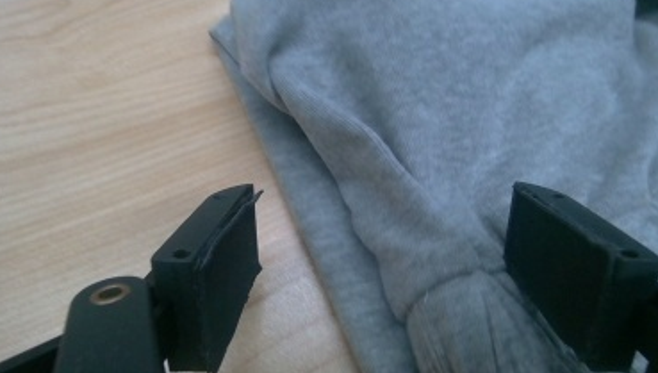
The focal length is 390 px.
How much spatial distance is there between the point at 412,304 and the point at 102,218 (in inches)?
3.85

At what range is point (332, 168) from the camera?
11.7cm

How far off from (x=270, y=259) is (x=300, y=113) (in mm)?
46

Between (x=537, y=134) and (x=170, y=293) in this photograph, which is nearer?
(x=170, y=293)

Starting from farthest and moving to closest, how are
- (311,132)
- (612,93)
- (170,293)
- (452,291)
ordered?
1. (612,93)
2. (311,132)
3. (452,291)
4. (170,293)

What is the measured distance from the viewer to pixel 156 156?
0.14m

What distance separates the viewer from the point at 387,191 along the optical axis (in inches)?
4.06

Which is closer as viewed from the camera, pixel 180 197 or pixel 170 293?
pixel 170 293

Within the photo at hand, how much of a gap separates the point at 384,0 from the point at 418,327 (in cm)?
10.0

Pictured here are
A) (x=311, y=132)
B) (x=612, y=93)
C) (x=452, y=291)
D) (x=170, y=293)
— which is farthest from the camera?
(x=612, y=93)

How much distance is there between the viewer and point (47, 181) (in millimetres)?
127

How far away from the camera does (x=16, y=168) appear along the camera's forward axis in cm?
12.7

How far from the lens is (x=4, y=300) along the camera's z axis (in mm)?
109

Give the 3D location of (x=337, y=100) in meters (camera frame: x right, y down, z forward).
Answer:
(0.003, -0.027, 0.121)

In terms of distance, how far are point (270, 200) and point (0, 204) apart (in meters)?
0.08

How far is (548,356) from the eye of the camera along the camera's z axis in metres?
0.09

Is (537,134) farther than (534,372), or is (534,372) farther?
(537,134)

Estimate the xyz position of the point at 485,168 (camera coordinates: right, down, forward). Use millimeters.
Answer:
(49, -6, 120)

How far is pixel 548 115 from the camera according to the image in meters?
0.14

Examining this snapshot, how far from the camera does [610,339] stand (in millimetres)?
69

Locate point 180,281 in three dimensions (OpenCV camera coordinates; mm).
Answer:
(-25, 16, 67)

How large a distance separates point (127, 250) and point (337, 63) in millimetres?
88
